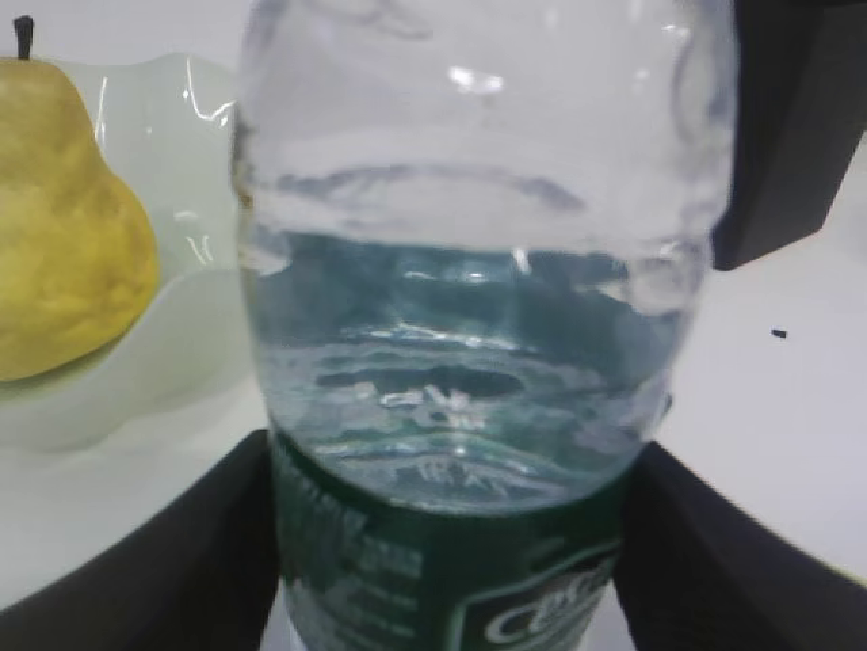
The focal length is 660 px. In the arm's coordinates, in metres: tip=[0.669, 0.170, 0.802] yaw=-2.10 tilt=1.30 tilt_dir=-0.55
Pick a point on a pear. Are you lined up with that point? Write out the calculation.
Pear: at (79, 267)
Where the gripper would land if it went straight down: (433, 591)
Offset right in the picture ≈ -0.098 m
Offset up in the picture ≈ 0.072 m
Picture right, in the arm's axes = (cos(yaw), sin(yaw)) = (cos(-2.10), sin(-2.10)) = (-0.505, -0.863)
Picture up, in the arm's axes = (-sin(yaw), cos(yaw)) = (0.863, -0.505)
Move = offset right × picture right + offset up × picture up = -0.098 × (-0.505, -0.863) + 0.072 × (0.863, -0.505) = (0.112, 0.048) m
Target = tip + move = (0.669, 0.170) + (0.112, 0.048) = (0.781, 0.218) m
Length of the move = √(0.112² + 0.048²) = 0.122 m
Lined up (within 0.02 m)? 0.122 ≥ 0.02, so no
